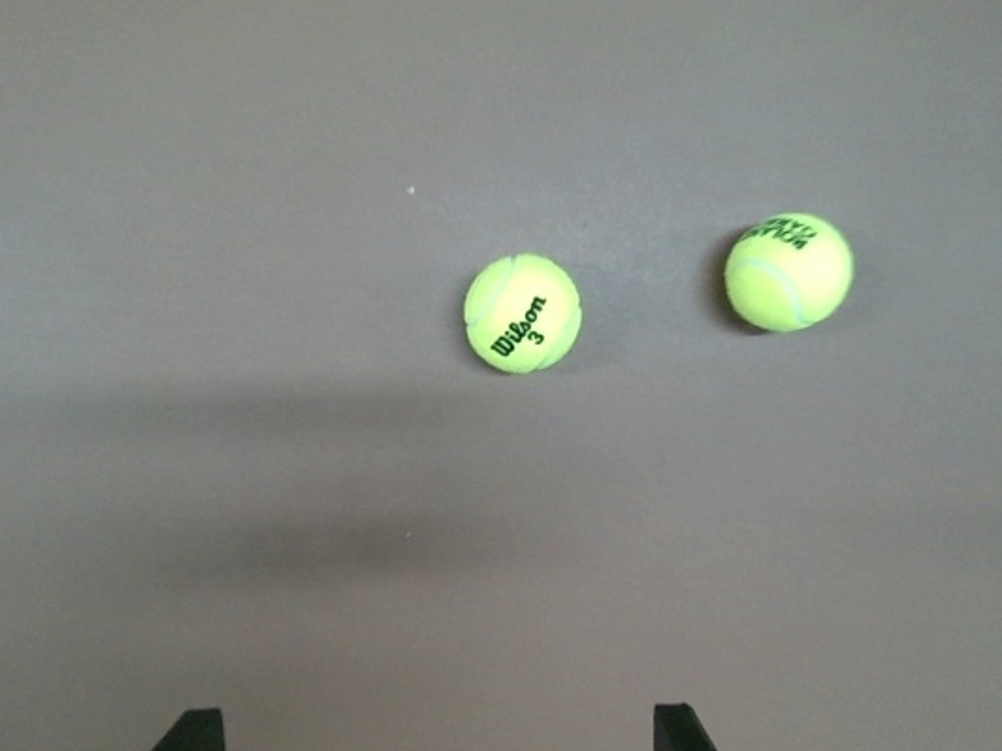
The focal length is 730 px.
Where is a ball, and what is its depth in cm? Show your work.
Position in the image: (788, 273)
Opposite edges: (726, 271), (852, 271)
Apparent size = 852 − 726 = 126 px
True size ≈ 6.7 cm
Depth = focal length × true size / apparent size = 730 × 6.7 / 126 = 38.8 cm
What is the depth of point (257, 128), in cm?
44.0
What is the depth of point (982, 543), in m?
0.48
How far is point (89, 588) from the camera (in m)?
0.49
